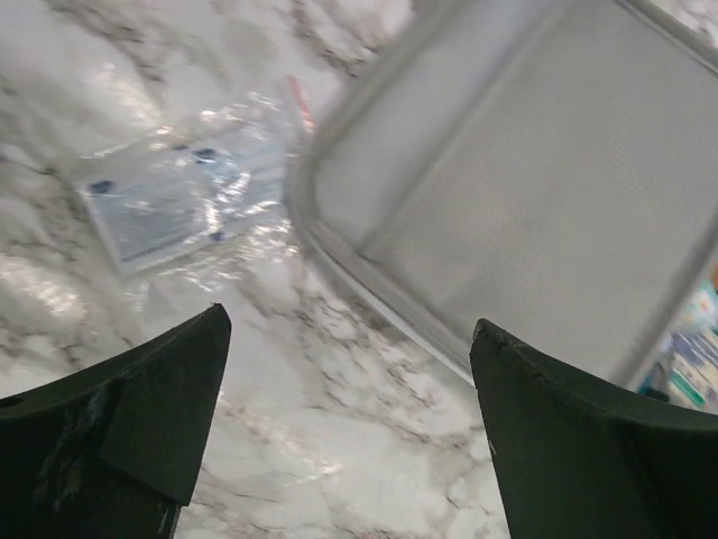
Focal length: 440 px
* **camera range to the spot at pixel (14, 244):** 20 centimetres
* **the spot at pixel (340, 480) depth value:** 29 centimetres
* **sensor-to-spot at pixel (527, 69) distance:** 25 centimetres
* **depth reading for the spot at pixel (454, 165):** 24 centimetres
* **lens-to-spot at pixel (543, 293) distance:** 24 centimetres
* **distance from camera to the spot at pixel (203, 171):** 23 centimetres
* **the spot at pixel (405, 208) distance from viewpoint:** 23 centimetres
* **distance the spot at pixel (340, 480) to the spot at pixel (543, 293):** 18 centimetres
